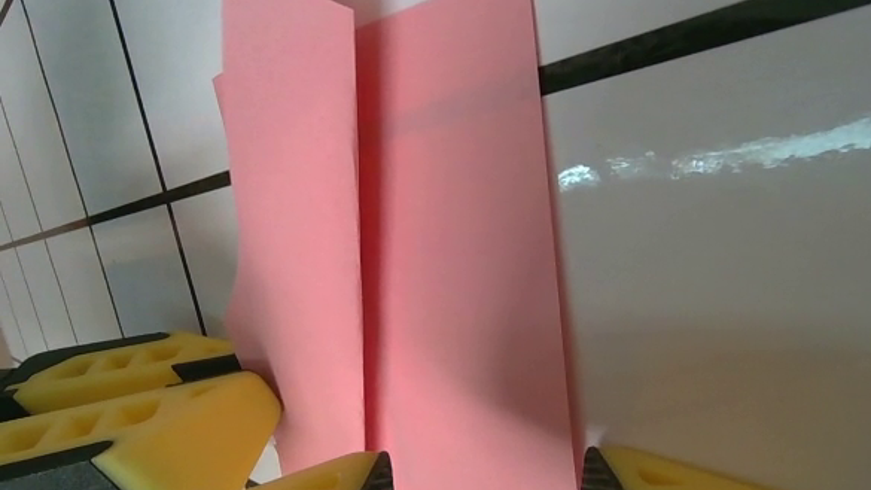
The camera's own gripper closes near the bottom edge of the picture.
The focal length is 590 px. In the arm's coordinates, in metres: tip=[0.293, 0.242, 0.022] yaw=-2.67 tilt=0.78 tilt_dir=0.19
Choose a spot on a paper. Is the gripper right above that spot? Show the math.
Paper: pixel (448, 273)
Spot straight below the gripper: (534, 448)
Offset right in the picture ≈ -0.018 m
Offset up in the picture ≈ 0.028 m
Picture right, in the arm's axes = (cos(yaw), sin(yaw)) = (cos(-2.67), sin(-2.67)) = (-0.891, -0.454)
Picture up, in the arm's axes = (-sin(yaw), cos(yaw)) = (0.454, -0.891)
Move = offset right · picture right + offset up · picture up = -0.018 · (-0.891, -0.454) + 0.028 · (0.454, -0.891) = (0.029, -0.017) m
Target = tip + move = (0.293, 0.242) + (0.029, -0.017) = (0.322, 0.225) m
Distance to move = √(0.029² + (-0.017)²) = 0.034 m
Lined up (within 0.02 m)? 0.034 ≥ 0.02, so no
